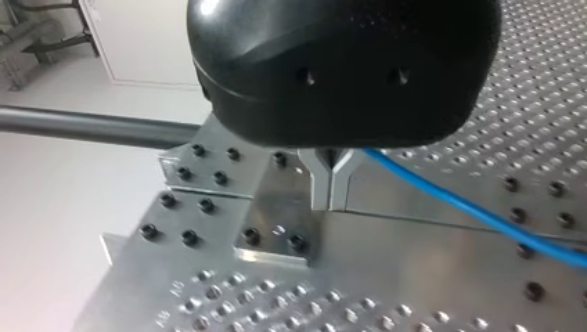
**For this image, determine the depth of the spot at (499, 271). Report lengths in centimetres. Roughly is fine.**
25 centimetres.

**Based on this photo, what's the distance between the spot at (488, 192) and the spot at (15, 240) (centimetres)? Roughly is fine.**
132 centimetres.

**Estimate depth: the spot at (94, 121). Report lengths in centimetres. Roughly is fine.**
44 centimetres.

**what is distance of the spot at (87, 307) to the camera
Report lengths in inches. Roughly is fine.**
10 inches.

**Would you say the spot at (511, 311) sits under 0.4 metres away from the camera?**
Yes.

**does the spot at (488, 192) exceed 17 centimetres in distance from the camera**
Yes.

